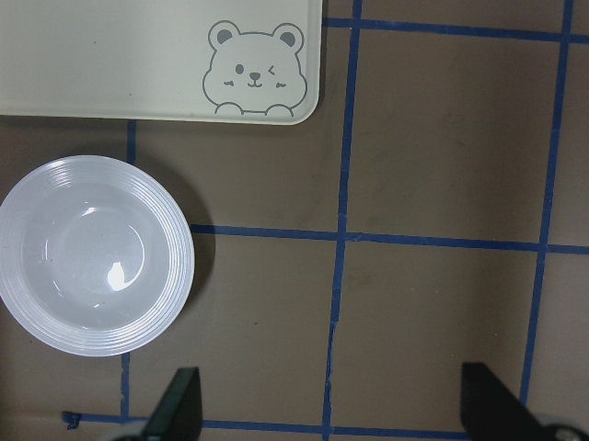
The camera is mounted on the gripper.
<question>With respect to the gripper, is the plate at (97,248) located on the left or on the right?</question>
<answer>left</answer>
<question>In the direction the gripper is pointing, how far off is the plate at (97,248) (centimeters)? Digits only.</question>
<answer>33.0</answer>
